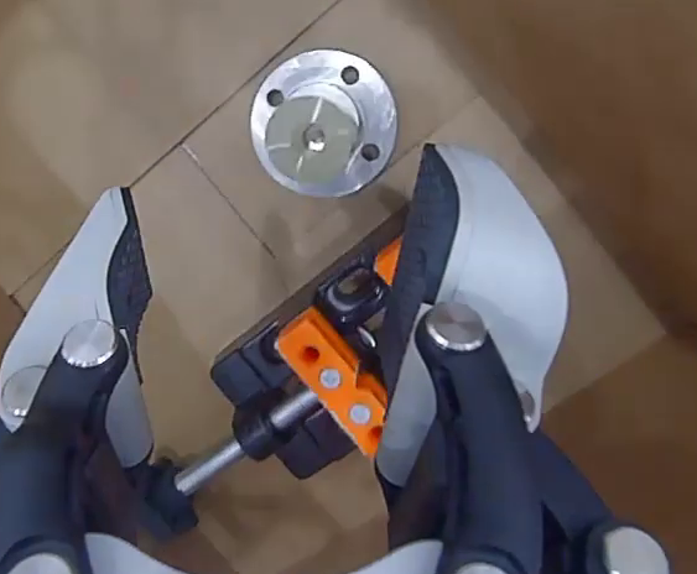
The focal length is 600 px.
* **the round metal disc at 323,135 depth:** 22 centimetres
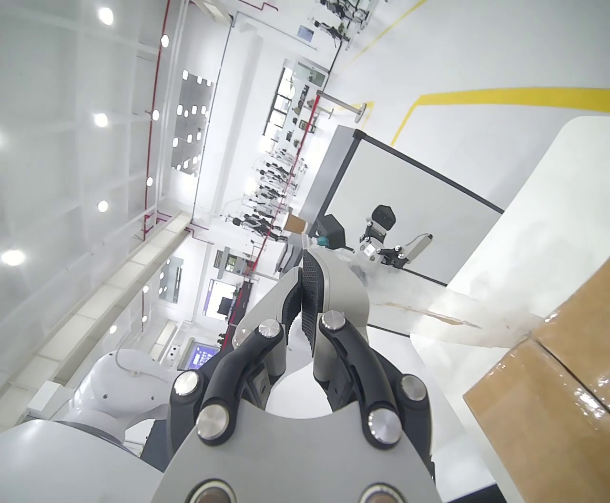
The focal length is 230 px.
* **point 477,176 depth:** 126 centimetres
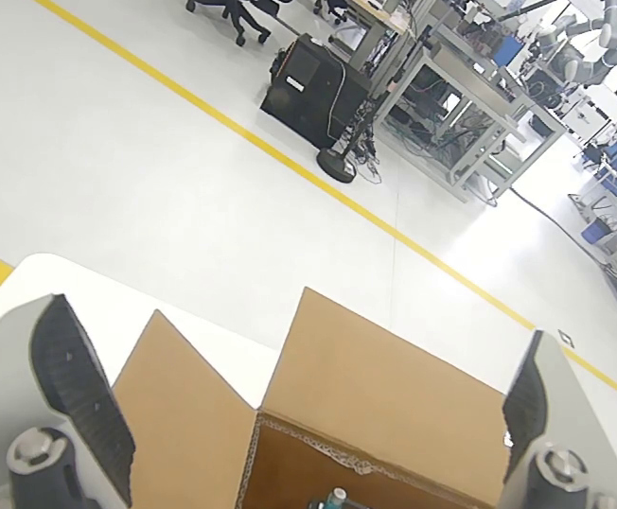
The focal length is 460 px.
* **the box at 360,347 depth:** 42 centimetres
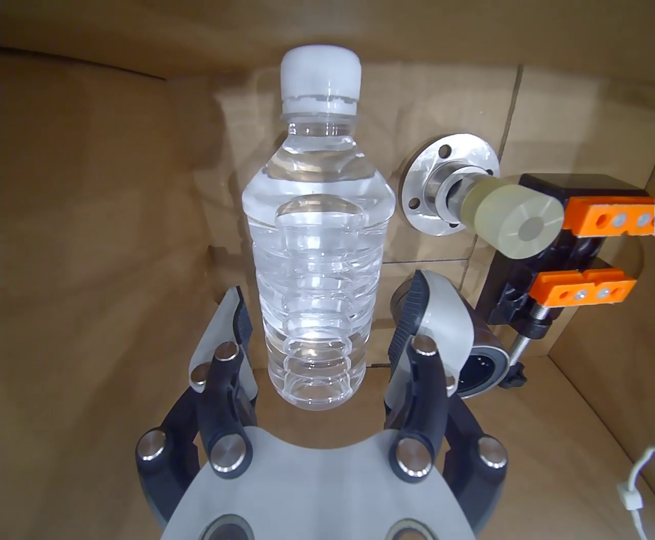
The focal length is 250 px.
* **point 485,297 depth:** 19 centimetres
